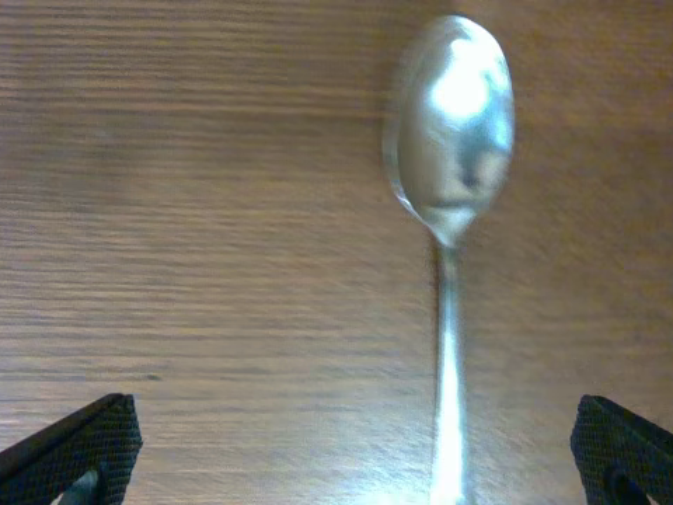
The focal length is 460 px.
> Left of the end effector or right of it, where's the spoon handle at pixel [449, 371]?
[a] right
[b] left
a
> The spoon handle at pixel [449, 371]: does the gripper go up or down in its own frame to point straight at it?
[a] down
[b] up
a
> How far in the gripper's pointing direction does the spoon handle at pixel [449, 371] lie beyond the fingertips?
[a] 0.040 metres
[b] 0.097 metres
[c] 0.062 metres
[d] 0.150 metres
c
